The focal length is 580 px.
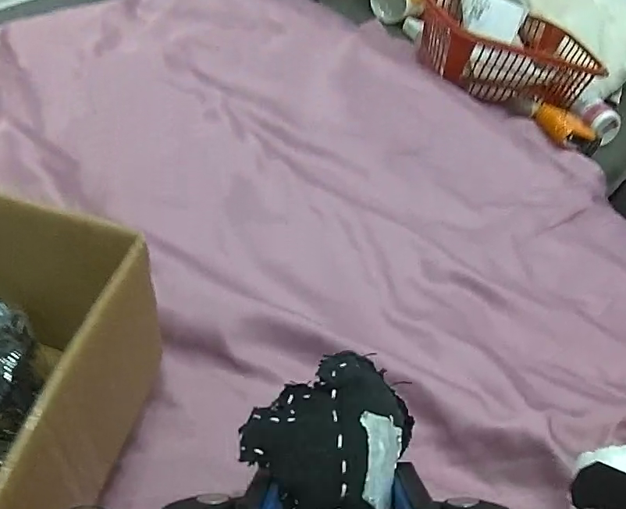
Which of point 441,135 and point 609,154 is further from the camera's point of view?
point 609,154

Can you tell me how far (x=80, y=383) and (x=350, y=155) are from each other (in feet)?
0.953

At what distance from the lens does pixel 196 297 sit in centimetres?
29.2

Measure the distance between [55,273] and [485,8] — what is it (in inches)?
21.06

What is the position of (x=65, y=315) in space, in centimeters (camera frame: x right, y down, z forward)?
(-11.3, 2.5, 24.8)

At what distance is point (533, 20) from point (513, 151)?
0.270 metres

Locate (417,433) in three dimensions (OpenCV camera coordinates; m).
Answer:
(0.052, 0.087, 0.273)

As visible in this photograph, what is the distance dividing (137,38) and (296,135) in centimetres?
18.4

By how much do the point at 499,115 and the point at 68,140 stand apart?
411 mm

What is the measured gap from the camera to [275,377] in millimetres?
278

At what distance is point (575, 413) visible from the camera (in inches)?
11.31

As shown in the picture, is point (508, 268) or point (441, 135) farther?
point (441, 135)

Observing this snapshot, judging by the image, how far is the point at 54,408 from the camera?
163 millimetres

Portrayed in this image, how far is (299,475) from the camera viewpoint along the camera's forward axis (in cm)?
12.0

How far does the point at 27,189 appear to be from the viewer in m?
0.336

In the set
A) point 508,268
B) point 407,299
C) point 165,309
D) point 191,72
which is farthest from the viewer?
point 191,72

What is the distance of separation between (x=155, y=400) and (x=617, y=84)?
75.0 centimetres

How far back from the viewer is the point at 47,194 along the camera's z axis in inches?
13.15

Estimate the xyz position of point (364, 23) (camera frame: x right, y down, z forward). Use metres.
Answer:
(0.064, -0.305, 0.720)

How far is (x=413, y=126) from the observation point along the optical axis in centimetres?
47.0

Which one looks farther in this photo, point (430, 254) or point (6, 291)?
point (430, 254)

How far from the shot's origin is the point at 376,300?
0.334 metres

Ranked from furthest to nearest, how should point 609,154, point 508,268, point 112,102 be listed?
point 609,154 > point 112,102 > point 508,268
